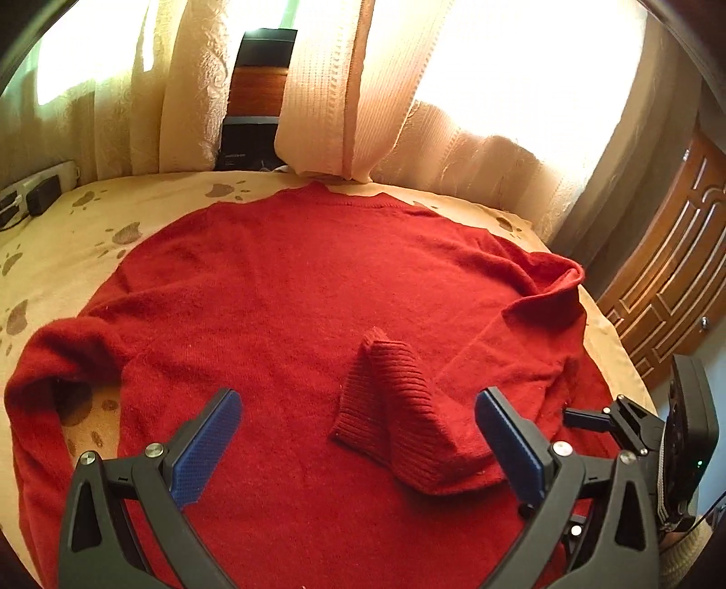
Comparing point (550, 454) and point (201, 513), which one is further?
point (201, 513)

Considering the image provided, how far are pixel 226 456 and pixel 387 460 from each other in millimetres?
87

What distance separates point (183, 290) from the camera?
16.8 centimetres

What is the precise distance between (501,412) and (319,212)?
0.276 m

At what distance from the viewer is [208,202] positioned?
0.277m

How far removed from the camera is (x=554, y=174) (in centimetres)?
44.4

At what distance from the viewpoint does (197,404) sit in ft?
0.427

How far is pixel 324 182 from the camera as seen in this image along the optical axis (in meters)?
0.367

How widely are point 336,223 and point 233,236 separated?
0.367 feet

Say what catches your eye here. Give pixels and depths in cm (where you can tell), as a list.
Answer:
- red sweater (282,289): 20.8 cm
- wooden door (676,280)

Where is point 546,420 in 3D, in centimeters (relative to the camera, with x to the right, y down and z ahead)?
(15.5, 9.1, 17.7)

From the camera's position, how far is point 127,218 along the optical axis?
227 mm

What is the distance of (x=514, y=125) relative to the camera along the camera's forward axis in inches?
15.88

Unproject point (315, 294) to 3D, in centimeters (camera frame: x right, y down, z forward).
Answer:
(-3.2, -1.1, 21.5)

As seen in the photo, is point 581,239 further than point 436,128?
Yes

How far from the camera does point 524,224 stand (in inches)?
20.22

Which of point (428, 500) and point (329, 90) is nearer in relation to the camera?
point (428, 500)

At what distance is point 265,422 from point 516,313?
0.246 metres
